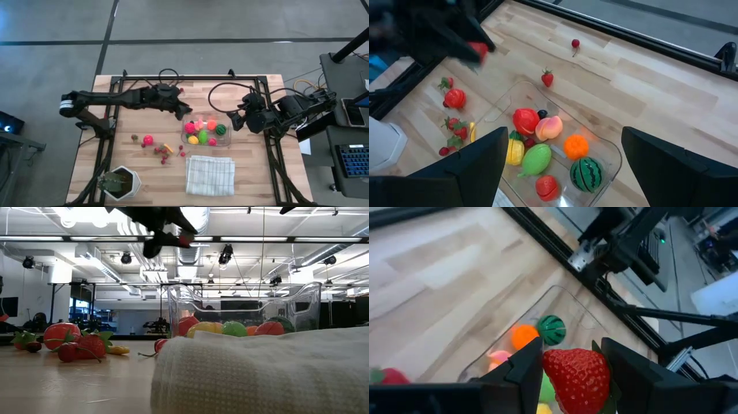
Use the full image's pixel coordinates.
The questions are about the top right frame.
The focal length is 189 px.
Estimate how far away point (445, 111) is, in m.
0.537
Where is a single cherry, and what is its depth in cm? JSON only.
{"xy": [575, 43], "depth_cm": 52.2}
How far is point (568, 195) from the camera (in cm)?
37.2
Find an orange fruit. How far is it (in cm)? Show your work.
Pixel: (575, 146)
Edge pixels: (563, 151), (588, 141)
Apparent span = sqrt((588 - 563)^2 + (151 - 141)^2) = 27 px
Actual span: about 5.2 cm
Distance = focal length * actual span / apparent span = 189 * 5.2 / 27 = 36.4 cm
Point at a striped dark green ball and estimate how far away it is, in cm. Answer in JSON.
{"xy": [586, 174], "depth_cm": 32.6}
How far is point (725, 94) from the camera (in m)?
0.389
